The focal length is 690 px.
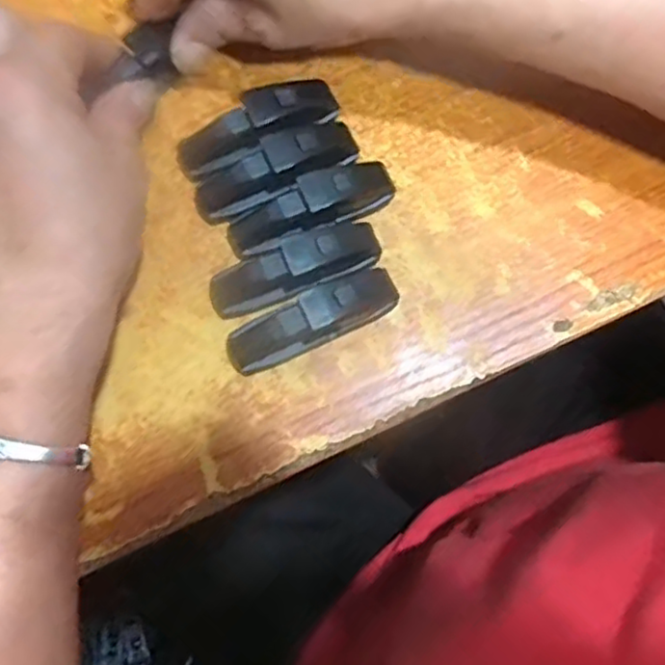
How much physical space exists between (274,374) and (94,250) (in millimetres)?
93

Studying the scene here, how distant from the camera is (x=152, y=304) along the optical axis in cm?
30.5

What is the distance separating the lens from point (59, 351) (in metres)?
0.241

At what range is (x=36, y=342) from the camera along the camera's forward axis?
0.237 meters

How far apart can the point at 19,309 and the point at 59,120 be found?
6.9 cm

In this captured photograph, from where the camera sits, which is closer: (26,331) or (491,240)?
(26,331)

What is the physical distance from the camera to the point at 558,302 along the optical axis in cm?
30.8

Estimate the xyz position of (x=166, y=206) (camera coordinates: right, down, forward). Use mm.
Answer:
(-76, -57, 315)

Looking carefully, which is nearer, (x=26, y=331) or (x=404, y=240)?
(x=26, y=331)

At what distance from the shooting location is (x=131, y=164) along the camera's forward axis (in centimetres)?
27.1

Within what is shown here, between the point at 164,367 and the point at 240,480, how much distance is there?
59 mm

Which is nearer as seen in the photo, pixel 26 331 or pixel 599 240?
pixel 26 331

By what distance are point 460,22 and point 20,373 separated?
20.1 centimetres

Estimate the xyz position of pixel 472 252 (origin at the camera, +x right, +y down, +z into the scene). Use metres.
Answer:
(0.063, -0.036, 0.313)

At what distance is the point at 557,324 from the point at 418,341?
0.062 metres

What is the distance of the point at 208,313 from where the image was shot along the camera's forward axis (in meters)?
0.306

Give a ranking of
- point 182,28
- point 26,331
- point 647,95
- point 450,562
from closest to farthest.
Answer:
point 26,331
point 647,95
point 182,28
point 450,562

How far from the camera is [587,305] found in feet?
1.012

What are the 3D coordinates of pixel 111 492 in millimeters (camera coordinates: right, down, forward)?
(-92, 66, 288)

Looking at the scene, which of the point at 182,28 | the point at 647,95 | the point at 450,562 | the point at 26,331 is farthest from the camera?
the point at 450,562

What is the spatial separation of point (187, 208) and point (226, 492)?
0.420 ft

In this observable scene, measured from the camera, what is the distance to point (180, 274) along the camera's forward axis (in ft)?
1.012

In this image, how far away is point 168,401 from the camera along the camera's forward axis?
0.979ft
